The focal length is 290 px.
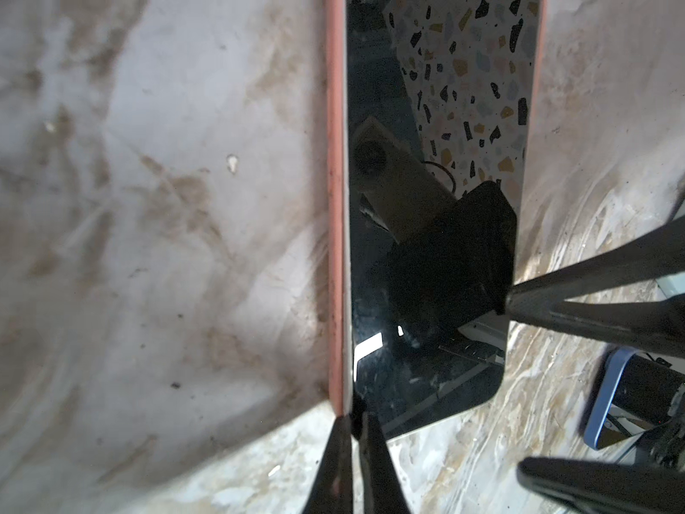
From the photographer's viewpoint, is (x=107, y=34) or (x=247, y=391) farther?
(x=247, y=391)

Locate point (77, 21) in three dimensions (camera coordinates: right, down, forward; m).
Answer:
(-0.055, -0.046, 0.067)

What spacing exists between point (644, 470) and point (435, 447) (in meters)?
0.092

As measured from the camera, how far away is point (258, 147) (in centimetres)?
8.3

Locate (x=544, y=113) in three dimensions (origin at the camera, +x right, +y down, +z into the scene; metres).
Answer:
(0.086, -0.057, 0.120)

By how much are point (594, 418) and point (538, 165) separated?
0.170 metres

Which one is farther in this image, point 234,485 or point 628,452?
point 628,452

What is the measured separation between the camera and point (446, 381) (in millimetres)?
110

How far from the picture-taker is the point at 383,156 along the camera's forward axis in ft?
0.304

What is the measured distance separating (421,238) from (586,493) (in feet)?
0.243

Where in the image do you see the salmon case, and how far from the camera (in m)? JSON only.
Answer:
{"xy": [335, 222], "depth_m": 0.093}

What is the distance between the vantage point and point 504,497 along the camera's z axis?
0.168 metres

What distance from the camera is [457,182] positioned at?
10.1 centimetres

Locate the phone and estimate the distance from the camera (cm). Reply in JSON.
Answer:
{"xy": [421, 276], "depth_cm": 10.2}

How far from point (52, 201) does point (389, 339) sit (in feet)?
0.317

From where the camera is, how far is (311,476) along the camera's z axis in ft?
0.364

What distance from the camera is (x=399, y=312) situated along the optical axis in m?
0.101

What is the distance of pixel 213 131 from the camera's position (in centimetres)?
7.9

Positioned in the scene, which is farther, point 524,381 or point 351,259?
point 524,381
